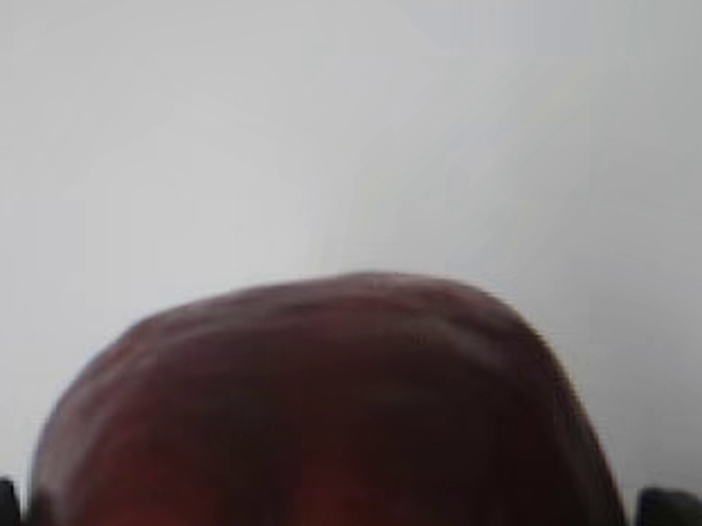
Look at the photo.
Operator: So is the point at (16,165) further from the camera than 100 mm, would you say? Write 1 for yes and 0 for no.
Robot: 1
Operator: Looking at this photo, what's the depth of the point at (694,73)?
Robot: 307 mm
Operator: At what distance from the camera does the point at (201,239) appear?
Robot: 301 mm
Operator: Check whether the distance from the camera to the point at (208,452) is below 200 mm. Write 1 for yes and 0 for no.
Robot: 1
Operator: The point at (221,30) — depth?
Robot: 307 mm
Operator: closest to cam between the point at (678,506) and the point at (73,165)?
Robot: The point at (678,506)
